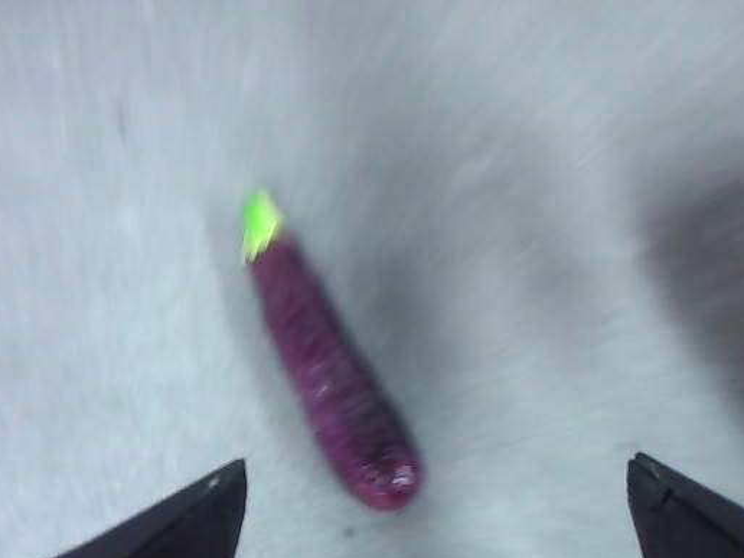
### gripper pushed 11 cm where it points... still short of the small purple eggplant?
Yes.

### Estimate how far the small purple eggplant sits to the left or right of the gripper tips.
Left: 4.9 cm.

